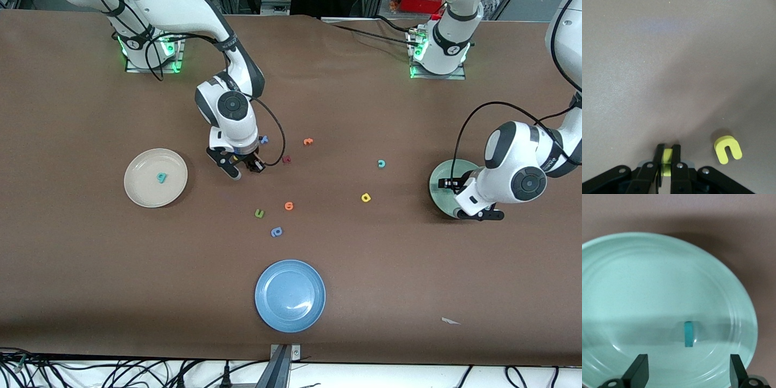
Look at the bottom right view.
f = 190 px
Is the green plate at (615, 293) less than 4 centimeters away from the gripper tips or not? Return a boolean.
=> False
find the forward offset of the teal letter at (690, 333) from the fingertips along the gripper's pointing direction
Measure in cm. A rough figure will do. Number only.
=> 3
